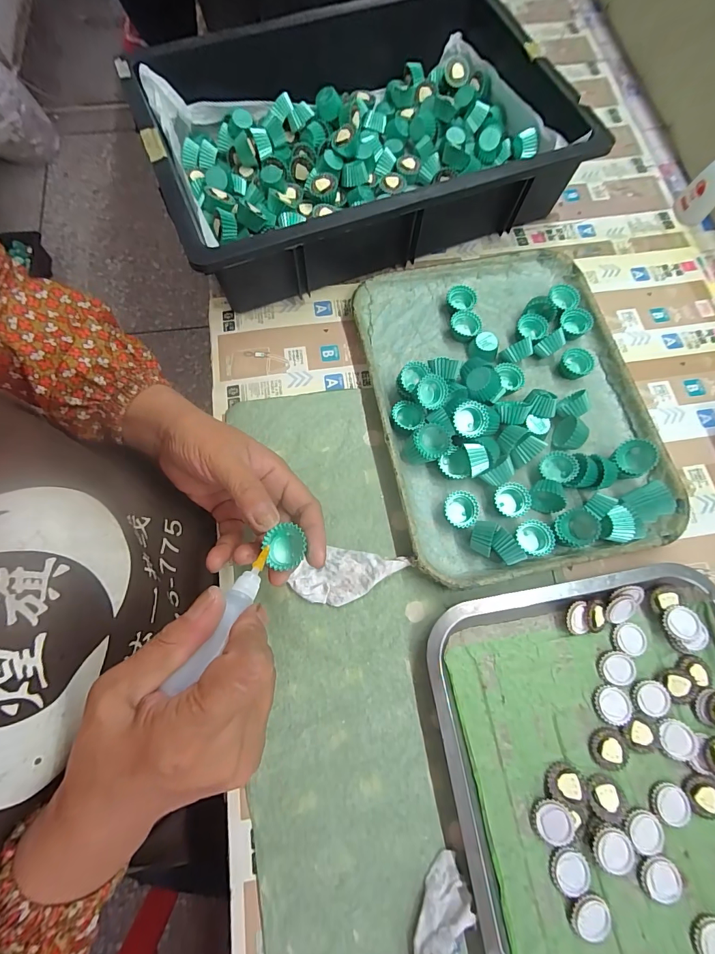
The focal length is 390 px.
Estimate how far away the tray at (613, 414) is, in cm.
38.3
